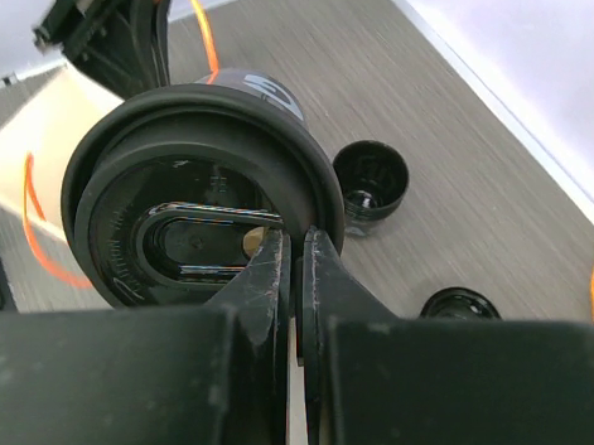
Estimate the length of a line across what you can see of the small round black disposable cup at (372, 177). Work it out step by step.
Real size ≈ 9.5 cm
Endpoints: (365, 141), (381, 220)
Size in pixels = √((381 - 365)² + (220 - 141)²) = 81 px
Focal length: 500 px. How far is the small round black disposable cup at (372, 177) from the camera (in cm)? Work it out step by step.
Distance from the camera = focal length · real size / size in pixels = 500 · 9.5 / 81 = 58.6 cm
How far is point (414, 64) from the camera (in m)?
0.797
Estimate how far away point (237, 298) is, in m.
0.090
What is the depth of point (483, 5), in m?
0.741
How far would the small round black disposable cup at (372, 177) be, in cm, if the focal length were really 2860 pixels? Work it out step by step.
Distance from the camera = focal length · real size / size in pixels = 2860 · 9.5 / 81 = 335.4 cm
